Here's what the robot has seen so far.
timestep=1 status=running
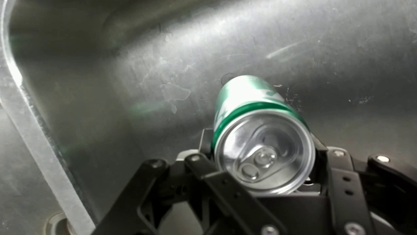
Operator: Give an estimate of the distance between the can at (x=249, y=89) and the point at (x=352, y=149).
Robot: About 6.5 inches.
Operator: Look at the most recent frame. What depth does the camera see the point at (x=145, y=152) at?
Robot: It's 11.8 inches away.
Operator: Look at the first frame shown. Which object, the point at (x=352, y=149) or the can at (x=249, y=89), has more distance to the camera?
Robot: The point at (x=352, y=149), I'd say.
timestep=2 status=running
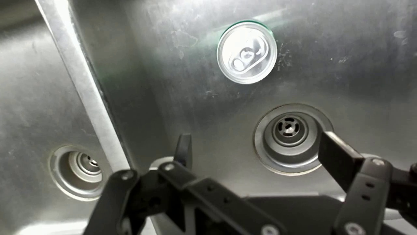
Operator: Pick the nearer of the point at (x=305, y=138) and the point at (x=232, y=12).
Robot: The nearer one is the point at (x=232, y=12).
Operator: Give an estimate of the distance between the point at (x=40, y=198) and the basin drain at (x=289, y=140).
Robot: approx 18.4 inches
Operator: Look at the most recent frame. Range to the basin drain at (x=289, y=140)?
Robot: Roughly 13.7 inches from the viewpoint.
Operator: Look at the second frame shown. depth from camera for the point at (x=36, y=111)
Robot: The camera is 15.1 inches from the point at (x=36, y=111).
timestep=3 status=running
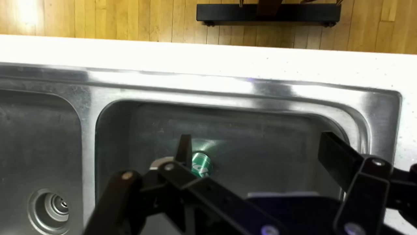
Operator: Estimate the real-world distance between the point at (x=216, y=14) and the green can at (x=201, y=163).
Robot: Approximately 31.9 inches.
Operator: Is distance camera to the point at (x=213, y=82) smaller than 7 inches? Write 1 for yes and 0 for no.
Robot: 0
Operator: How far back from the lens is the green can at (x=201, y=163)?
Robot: Approximately 17.9 inches.
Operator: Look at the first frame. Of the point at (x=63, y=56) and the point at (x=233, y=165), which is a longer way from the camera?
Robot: That's the point at (x=63, y=56).
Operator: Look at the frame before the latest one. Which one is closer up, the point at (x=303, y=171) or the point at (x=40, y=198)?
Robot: The closer one is the point at (x=303, y=171).
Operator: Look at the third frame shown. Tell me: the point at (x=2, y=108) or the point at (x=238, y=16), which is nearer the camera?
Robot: the point at (x=2, y=108)
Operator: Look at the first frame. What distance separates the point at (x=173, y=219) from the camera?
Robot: About 12.7 inches.
